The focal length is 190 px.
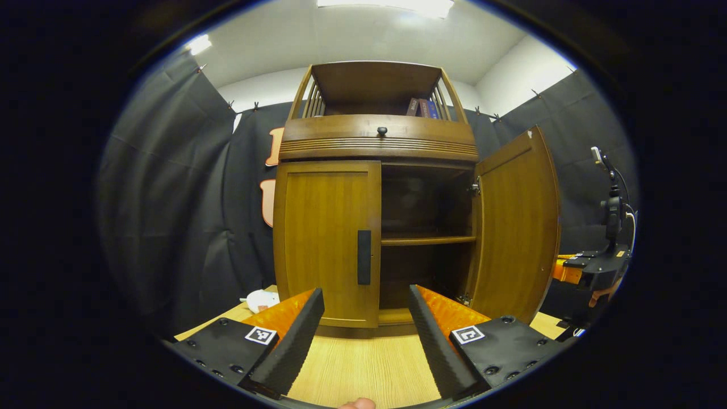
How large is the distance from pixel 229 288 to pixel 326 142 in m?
1.075

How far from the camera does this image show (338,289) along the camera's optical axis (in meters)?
0.429

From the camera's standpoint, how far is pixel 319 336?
45.1 centimetres

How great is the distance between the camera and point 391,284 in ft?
2.422

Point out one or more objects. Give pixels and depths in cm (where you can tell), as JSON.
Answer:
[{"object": "pale wooden table", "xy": [364, 368]}, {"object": "small dark knob", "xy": [381, 130], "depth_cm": 42.0}, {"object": "shoe cabinet", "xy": [377, 192], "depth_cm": 43.6}]

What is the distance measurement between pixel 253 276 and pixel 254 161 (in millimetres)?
825

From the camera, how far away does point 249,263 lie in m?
0.931

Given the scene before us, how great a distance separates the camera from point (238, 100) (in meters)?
1.015

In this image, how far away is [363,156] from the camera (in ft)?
1.433

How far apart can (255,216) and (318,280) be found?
77.0 centimetres

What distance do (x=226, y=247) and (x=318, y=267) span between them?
0.806 meters

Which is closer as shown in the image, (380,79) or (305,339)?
(305,339)

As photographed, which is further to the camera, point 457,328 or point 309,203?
point 309,203

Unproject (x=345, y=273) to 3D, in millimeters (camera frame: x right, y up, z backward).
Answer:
(-44, -187, -429)

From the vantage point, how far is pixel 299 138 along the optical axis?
17.58 inches

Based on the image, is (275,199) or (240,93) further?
(240,93)

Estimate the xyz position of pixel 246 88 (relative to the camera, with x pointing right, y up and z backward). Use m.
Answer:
(-1.050, 1.221, -1.027)

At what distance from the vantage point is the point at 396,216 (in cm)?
77.0
